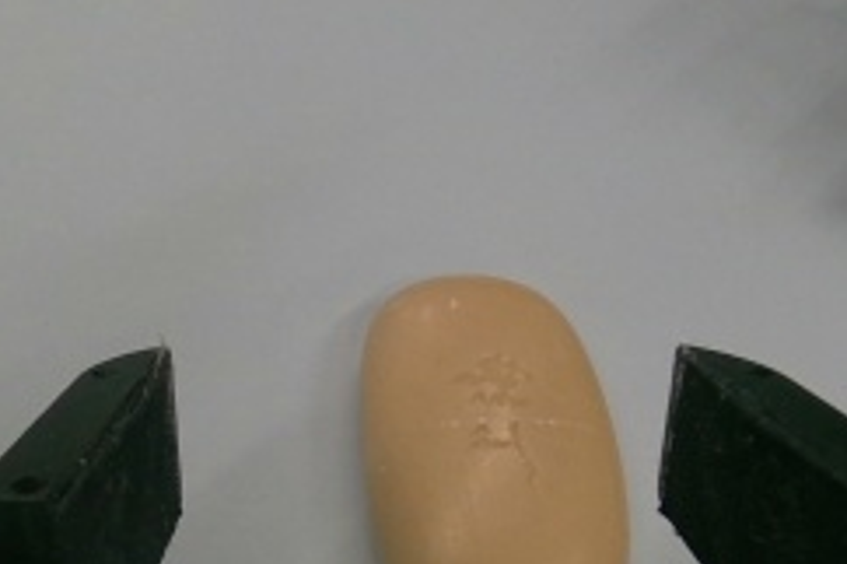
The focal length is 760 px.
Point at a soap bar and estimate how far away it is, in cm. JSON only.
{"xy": [488, 439], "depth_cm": 16.1}
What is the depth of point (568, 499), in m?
0.156
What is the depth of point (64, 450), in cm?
7.5
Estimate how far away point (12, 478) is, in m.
0.070
